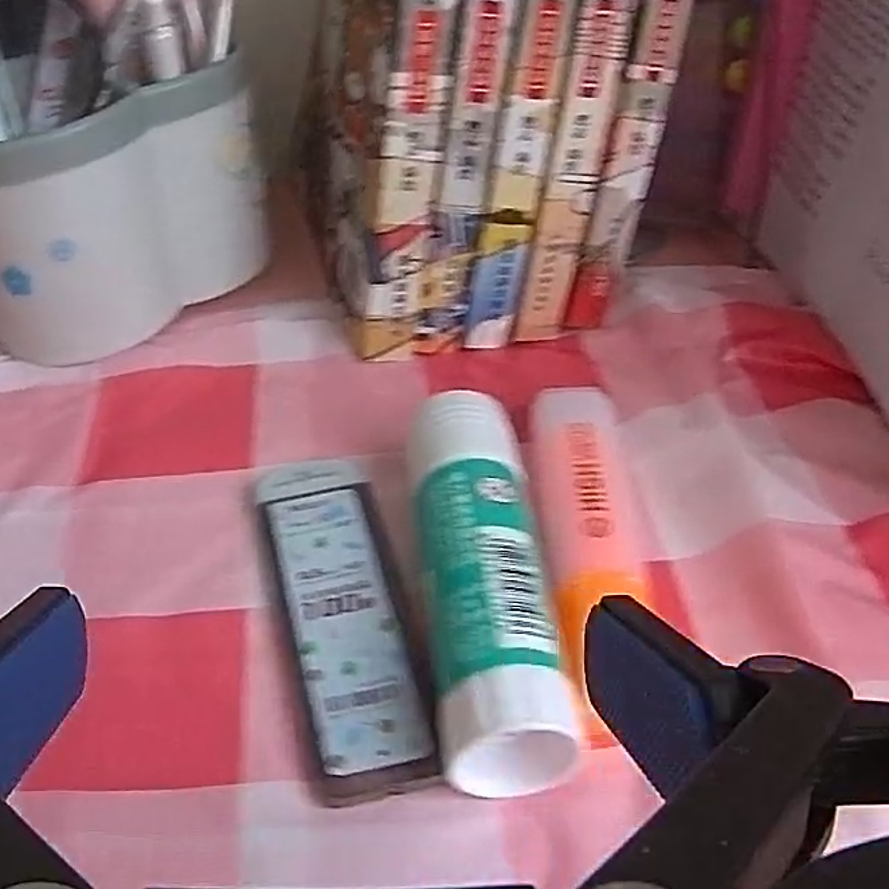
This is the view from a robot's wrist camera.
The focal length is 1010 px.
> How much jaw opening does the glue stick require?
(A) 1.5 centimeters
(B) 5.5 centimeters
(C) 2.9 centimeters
C
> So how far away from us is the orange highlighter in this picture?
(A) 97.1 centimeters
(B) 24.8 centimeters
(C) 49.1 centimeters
B
